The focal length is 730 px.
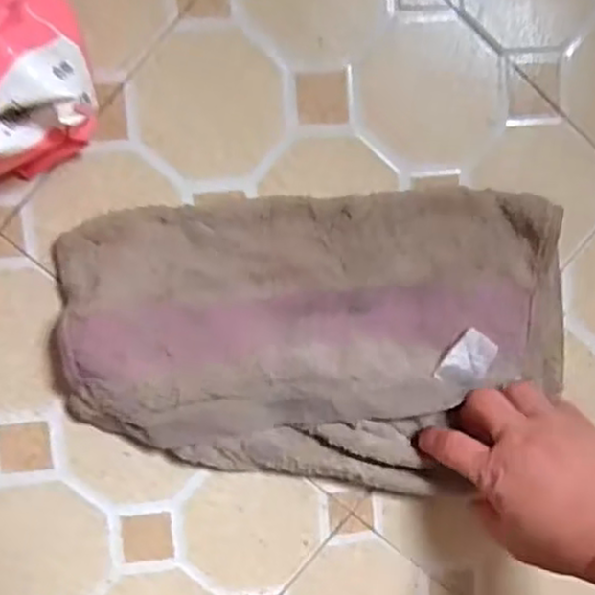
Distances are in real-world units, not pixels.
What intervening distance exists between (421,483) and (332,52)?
0.284 metres

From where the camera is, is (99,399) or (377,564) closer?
(99,399)

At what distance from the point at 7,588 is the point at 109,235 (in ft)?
0.814

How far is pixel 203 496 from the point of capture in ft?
1.596

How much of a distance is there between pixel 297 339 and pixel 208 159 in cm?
12.9

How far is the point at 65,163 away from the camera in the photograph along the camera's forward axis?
45.8 centimetres

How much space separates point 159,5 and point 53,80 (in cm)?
10.0

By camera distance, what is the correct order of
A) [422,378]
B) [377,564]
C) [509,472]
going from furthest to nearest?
[377,564] → [422,378] → [509,472]

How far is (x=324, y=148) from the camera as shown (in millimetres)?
472

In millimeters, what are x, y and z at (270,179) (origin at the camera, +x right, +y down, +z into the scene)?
(-17, -76, 473)

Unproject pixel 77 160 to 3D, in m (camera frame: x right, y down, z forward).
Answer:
(-0.138, -0.086, 0.459)

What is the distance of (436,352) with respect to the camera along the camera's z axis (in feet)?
1.578

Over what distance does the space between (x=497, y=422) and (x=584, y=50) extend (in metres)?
0.250

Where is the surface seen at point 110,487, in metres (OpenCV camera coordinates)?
(-0.124, 0.126, 0.486)

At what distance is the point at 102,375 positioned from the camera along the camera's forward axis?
0.438 meters

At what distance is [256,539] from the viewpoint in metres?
0.500

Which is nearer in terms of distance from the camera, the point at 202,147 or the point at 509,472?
the point at 509,472

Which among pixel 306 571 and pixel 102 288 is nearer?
pixel 102 288

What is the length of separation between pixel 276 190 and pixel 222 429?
157 mm

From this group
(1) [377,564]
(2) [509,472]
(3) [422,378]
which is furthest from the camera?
(1) [377,564]

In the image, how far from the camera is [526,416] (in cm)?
44.2

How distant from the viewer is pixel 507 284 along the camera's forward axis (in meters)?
0.486

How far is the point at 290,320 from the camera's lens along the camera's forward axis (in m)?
0.465
